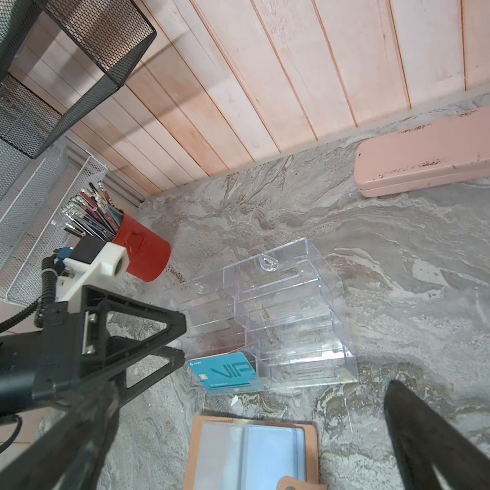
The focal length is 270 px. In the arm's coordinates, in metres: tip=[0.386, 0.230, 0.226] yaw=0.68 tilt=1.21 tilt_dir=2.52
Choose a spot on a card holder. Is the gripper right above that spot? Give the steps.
Card holder: pixel (249, 449)
Where the gripper would land: (398, 442)
Offset right in the picture ≈ -0.149 m
Offset up in the picture ≈ -0.002 m
Picture right, in the arm's axes = (cos(yaw), sin(yaw)) = (cos(0.68), sin(0.68)) = (0.778, 0.629)
Picture up, in the arm's axes = (-sin(yaw), cos(yaw)) = (-0.629, 0.778)
Move = offset right × picture right + offset up × picture up = -0.149 × (0.778, 0.629) + (-0.002) × (-0.629, 0.778) = (-0.115, -0.095) m
New position = tip + move = (0.386, 0.230) + (-0.115, -0.095) = (0.271, 0.135) m
Length of the move = √((-0.115)² + (-0.095)²) = 0.149 m
Lined up (within 0.02 m)? 0.149 ≥ 0.02, so no
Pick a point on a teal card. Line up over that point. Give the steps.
Teal card: pixel (224, 373)
Where the gripper would land: (398, 442)
Offset right in the picture ≈ -0.166 m
Offset up in the picture ≈ 0.068 m
Picture right, in the arm's axes = (cos(yaw), sin(yaw)) = (cos(0.68), sin(0.68)) = (0.778, 0.629)
Picture up, in the arm's axes = (-sin(yaw), cos(yaw)) = (-0.629, 0.778)
Move = offset right × picture right + offset up × picture up = -0.166 × (0.778, 0.629) + 0.068 × (-0.629, 0.778) = (-0.172, -0.052) m
New position = tip + move = (0.386, 0.230) + (-0.172, -0.052) = (0.214, 0.178) m
Length of the move = √((-0.172)² + (-0.052)²) = 0.180 m
Lined up before moving (within 0.02 m)? 0.180 ≥ 0.02, so no
